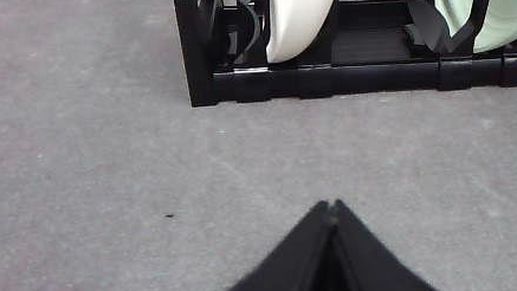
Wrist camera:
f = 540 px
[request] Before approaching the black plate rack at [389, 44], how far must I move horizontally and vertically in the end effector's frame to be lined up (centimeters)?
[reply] right 4.6 centimeters, then down 2.8 centimeters
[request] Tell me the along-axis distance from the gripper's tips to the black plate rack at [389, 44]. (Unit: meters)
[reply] 0.307 meters
